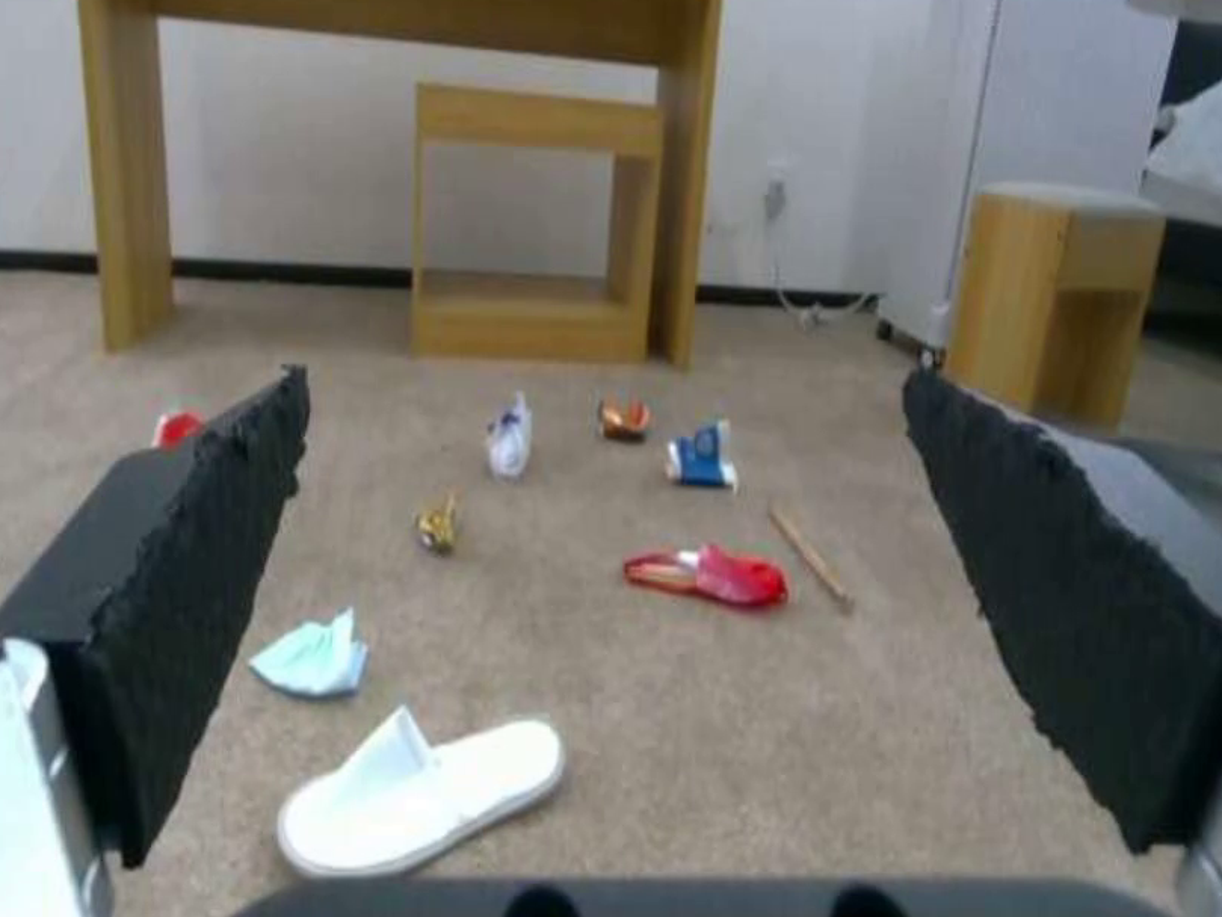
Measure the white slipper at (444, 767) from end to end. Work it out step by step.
Actual span ≈ 24.5 cm
Edges: (284, 854), (532, 720)
Apparent span = √((532 - 284)² + (854 - 720)²) = 282 px
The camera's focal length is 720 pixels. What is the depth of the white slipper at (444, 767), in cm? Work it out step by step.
Depth = focal length × actual span / apparent span = 720 × 24.5 / 282 = 62.6 cm
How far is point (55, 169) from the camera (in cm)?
200.2
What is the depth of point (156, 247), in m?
1.79
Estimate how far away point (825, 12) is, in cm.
229.2
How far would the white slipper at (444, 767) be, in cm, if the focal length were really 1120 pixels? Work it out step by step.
Depth = focal length × actual span / apparent span = 1120 × 24.5 / 282 = 97.3 cm
